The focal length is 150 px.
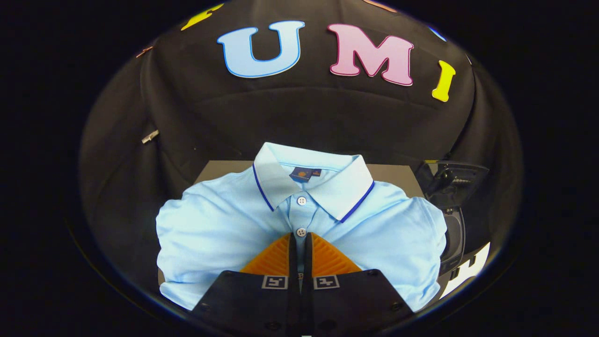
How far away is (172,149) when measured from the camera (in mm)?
632

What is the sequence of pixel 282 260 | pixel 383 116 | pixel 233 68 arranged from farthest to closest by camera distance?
1. pixel 383 116
2. pixel 233 68
3. pixel 282 260

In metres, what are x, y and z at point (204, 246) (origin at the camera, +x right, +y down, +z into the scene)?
(-0.104, 0.087, 0.121)

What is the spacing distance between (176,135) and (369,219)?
92.3 cm

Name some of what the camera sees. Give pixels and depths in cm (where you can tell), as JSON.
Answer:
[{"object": "grey table", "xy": [220, 170], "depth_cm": 26.1}, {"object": "dark washing machine", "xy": [451, 224]}, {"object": "blue-piped collar", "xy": [325, 186]}, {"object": "light blue polo shirt", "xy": [220, 233], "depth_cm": 13.8}]

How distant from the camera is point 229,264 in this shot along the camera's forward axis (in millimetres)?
111

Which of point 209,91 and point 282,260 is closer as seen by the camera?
point 282,260

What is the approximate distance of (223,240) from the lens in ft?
0.432

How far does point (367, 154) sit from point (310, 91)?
44.3cm

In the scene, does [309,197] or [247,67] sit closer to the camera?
[309,197]

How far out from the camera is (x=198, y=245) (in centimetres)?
12.1

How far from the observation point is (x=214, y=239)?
13.0 cm

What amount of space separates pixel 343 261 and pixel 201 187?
21.1cm

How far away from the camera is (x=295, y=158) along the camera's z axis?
238 millimetres

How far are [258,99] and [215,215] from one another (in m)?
0.539

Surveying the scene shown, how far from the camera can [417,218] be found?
0.474 ft

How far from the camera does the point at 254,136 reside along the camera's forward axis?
66.0 cm

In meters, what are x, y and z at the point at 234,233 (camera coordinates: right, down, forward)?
(-0.072, 0.072, 0.142)
